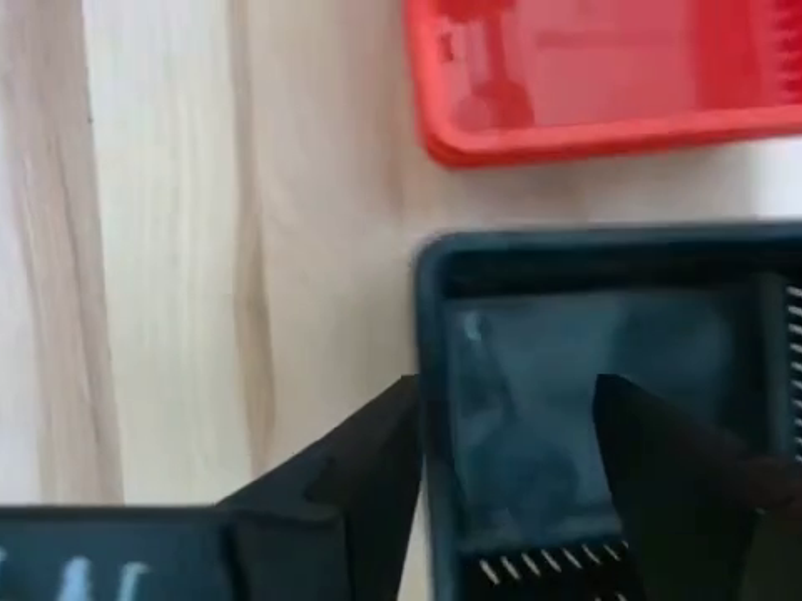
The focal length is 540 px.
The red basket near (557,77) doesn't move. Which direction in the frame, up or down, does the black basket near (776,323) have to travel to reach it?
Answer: Up
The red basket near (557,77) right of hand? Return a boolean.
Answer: True
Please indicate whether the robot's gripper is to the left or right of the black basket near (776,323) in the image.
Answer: Left
